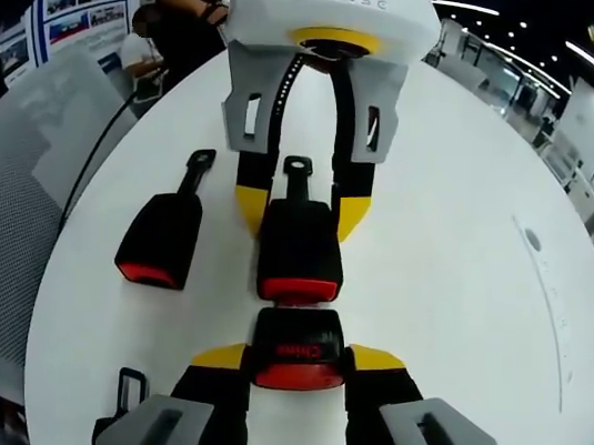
What's the depth of the spot at pixel column 267, row 200 in this frame? A rough figure will do.
Approx. 16 centimeters.
What's the depth of the spot at pixel column 219, row 334 in this frame? A rough figure will do.
Approx. 14 centimeters.
Depth to the spot at pixel column 107, row 347, please. A rough figure will do.
Approx. 11 centimeters.
